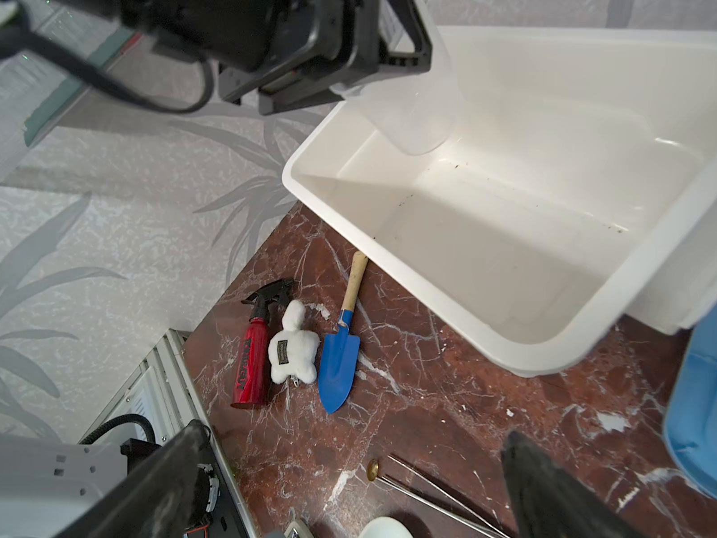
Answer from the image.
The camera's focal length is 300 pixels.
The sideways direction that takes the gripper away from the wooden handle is left.
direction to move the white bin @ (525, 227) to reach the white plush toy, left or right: left
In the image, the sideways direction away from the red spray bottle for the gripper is right.
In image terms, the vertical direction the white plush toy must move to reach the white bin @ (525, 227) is up.
